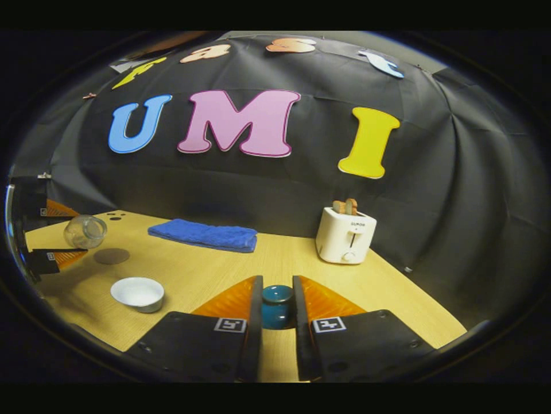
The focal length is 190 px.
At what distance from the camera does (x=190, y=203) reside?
662 mm

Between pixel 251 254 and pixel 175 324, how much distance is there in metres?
0.452

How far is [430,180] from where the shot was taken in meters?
0.564

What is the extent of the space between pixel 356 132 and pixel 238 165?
44.1 cm

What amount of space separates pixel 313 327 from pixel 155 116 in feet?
2.788

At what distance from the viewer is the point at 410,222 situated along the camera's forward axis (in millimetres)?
621

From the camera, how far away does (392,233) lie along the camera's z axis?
64.0 centimetres

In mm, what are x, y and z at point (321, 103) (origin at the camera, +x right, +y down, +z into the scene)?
(162, -422, 542)

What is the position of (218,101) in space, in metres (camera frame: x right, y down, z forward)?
(-0.211, -0.443, 0.546)

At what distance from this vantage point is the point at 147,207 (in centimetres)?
66.9

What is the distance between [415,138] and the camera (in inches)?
20.79

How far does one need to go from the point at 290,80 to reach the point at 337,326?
76.6cm

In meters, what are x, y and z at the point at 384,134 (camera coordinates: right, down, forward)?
(0.405, -0.310, 0.542)

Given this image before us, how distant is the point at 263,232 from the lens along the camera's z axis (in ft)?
2.272

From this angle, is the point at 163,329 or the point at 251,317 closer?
the point at 163,329

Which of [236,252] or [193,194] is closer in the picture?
[236,252]

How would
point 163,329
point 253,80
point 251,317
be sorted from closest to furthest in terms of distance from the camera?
1. point 163,329
2. point 251,317
3. point 253,80

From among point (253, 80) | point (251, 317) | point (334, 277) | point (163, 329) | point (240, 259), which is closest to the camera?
point (163, 329)

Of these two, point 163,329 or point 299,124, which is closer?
point 163,329

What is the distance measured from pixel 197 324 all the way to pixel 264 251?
0.478m

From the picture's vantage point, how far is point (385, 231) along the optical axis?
2.104ft

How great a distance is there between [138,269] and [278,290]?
361 millimetres

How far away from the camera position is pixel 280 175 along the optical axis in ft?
2.032
